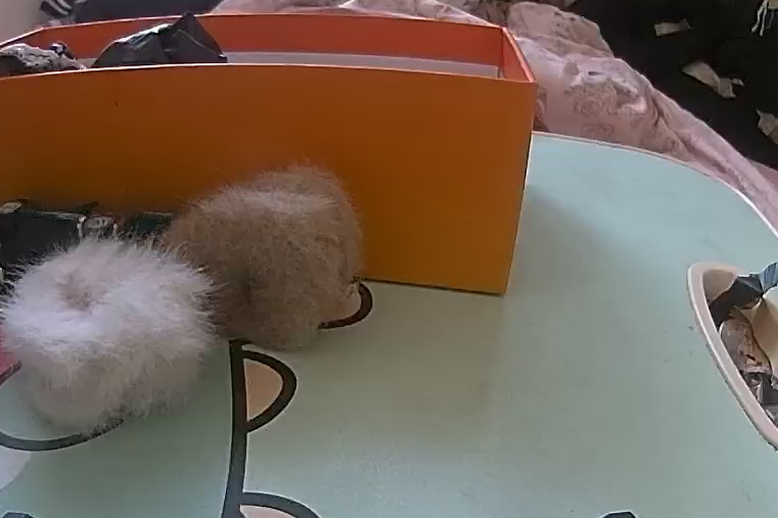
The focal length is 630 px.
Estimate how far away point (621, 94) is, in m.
0.635
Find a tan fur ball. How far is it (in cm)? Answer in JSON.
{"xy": [281, 247], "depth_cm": 14.4}
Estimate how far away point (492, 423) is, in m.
0.145
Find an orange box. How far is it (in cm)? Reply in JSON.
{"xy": [418, 113], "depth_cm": 15.6}
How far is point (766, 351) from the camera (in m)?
0.169
